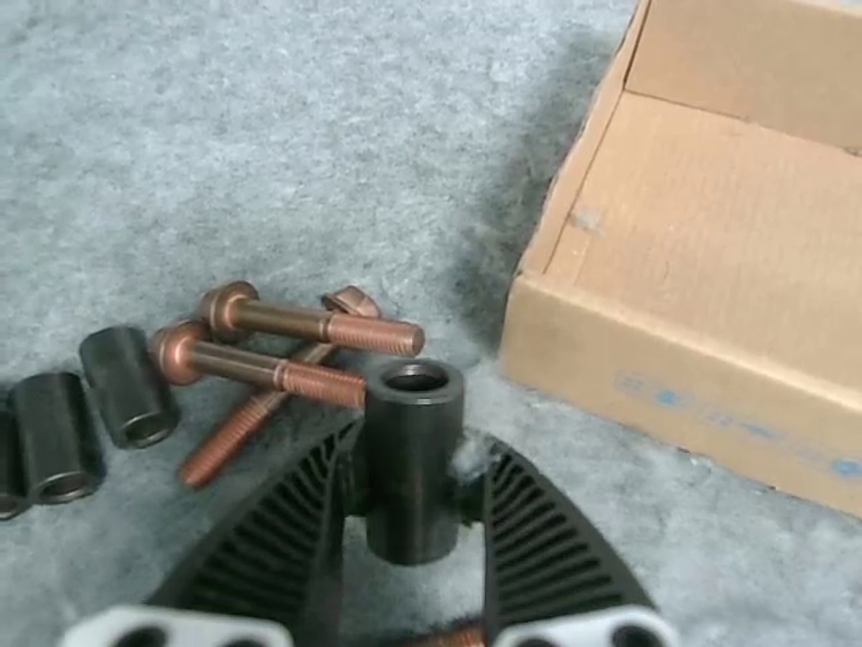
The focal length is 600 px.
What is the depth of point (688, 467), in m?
0.173
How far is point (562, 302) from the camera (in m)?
0.143
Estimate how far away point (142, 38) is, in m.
0.277
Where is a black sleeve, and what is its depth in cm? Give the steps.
Position in the image: (411, 452)
Opposite edges: (399, 563), (412, 359)
Apparent span = sqrt((412 - 399)^2 + (563 - 359)^2) = 204 px
Real span: about 4.0 cm
Distance = focal length * real span / apparent span = 600 * 4.0 / 204 = 11.8 cm
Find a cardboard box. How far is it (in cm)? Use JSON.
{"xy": [714, 270], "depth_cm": 20.9}
